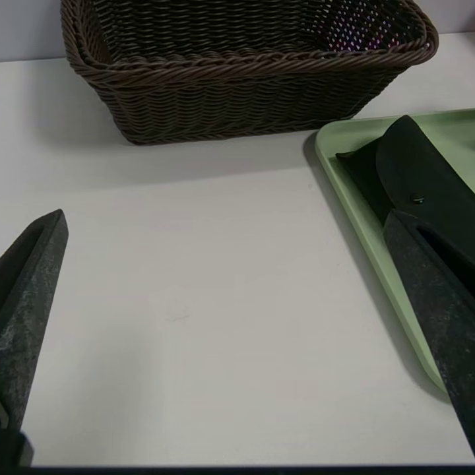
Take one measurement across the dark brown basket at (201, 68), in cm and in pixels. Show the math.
True span ≈ 25.4 cm
Edges: (76, 71), (402, 71)
Apparent span = 402 - 76 = 326 px
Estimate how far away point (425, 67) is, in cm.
48.7
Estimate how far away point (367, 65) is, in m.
0.321
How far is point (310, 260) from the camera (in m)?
0.325
